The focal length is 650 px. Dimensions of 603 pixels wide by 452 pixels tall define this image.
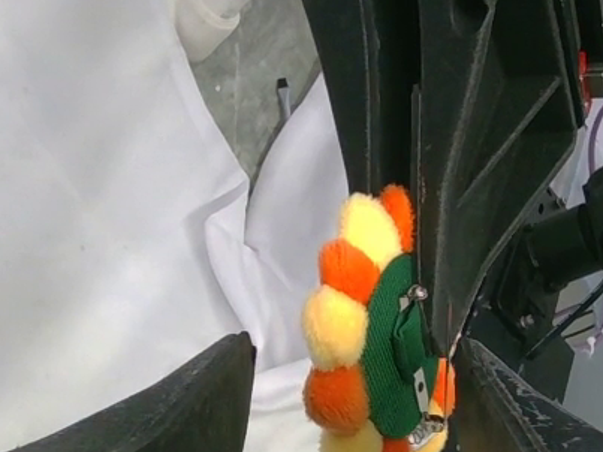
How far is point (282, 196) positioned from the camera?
407mm

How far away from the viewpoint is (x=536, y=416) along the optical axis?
9.0 cm

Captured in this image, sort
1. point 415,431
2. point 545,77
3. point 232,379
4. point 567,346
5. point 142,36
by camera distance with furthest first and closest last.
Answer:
point 567,346
point 142,36
point 545,77
point 415,431
point 232,379

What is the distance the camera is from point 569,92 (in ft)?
0.562

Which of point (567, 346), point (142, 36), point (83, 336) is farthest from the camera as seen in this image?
point (567, 346)

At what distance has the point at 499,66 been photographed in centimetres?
16.9

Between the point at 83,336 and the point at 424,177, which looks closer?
the point at 424,177

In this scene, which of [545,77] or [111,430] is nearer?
[111,430]

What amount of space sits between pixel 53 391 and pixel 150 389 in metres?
0.213

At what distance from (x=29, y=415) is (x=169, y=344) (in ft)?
0.245

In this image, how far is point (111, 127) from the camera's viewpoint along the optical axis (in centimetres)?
36.7

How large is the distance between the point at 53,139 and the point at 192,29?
10.5 cm

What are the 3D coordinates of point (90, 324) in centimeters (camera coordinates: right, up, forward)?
(-10.0, -4.7, 31.9)

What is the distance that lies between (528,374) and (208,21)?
1.191ft

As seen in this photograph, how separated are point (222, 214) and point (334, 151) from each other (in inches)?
3.94

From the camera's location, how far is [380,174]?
158 millimetres

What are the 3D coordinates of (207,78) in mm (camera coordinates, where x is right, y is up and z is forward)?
(-59, 94, 433)

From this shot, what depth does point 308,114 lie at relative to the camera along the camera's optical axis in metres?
0.455

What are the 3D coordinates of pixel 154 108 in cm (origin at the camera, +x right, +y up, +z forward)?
(-8.2, 6.6, 38.6)

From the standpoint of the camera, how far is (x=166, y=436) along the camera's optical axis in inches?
3.51

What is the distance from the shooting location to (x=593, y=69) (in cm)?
17.6

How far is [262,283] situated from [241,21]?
207mm

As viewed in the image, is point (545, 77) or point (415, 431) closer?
point (415, 431)
